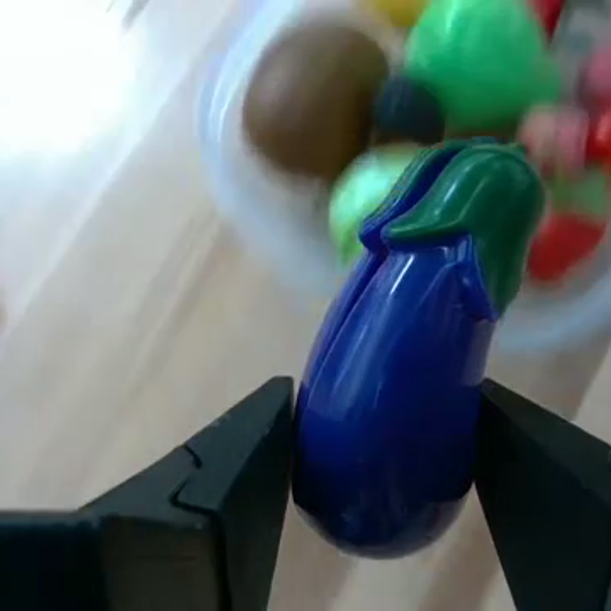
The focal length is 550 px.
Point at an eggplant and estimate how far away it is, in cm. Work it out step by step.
Location: (387, 406)
Edge pixels: (354, 551), (463, 143)
Span in the image = sqrt((463 - 354)^2 + (551 - 143)^2) = 422 px
True span: about 6.9 cm
Distance = focal length * true span / span in the image = 550 * 6.9 / 422 = 9.0 cm
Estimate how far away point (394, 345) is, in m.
0.083
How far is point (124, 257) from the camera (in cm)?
24.6
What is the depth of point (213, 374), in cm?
22.5
